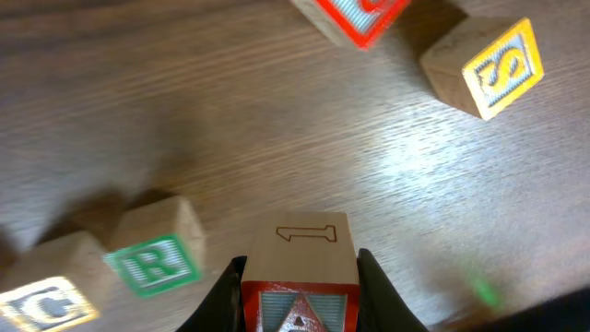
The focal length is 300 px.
point <160, 189> z-depth - 14.6 cm.
point <454, 75> depth value - 12.6 cm.
larger camera distance point <150, 119> or point <560, 165> - Point <560, 165>.
point <482, 153> observed depth - 18.2 cm.
point <499, 161> distance to camera - 18.8 cm.
point <453, 152> depth value - 17.6 cm.
